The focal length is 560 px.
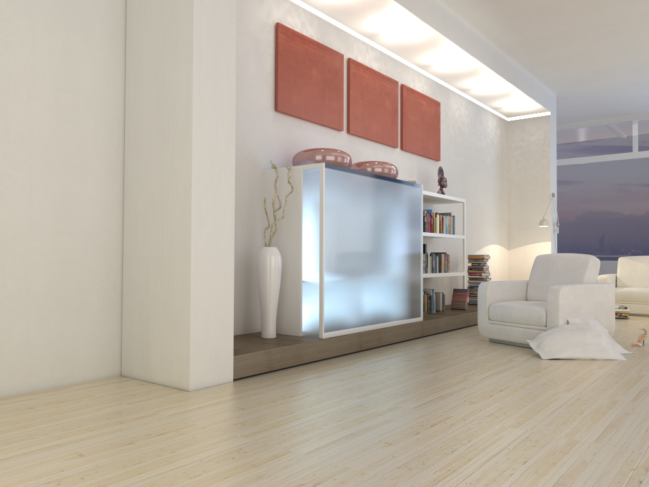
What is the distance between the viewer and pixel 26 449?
2330 mm

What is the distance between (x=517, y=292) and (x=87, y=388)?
407cm

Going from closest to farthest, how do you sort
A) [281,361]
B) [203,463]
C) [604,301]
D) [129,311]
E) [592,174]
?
[203,463]
[129,311]
[281,361]
[604,301]
[592,174]

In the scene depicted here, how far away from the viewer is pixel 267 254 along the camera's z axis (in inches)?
174

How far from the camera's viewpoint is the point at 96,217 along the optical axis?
12.1 ft

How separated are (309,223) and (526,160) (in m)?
6.21

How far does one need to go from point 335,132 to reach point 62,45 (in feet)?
9.31

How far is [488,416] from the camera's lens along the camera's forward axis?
2.85m

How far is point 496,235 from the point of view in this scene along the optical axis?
923 centimetres

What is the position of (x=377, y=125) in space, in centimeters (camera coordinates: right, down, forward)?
(59, -133, 630)

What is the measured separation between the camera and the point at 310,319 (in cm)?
452

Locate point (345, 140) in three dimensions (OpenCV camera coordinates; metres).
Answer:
(0.22, -1.08, 5.88)

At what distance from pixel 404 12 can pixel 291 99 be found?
152 cm

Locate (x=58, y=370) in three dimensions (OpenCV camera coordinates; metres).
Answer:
(-1.64, 0.78, 3.46)

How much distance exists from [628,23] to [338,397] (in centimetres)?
598

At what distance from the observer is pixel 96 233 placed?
12.1 ft

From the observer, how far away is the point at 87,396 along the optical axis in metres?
3.22

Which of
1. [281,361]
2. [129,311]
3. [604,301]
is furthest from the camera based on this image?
[604,301]

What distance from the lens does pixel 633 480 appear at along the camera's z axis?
203 centimetres

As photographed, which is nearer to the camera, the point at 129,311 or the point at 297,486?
the point at 297,486

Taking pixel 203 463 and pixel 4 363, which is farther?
pixel 4 363

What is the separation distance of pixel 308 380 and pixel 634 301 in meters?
6.21

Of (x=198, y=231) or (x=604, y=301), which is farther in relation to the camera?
(x=604, y=301)
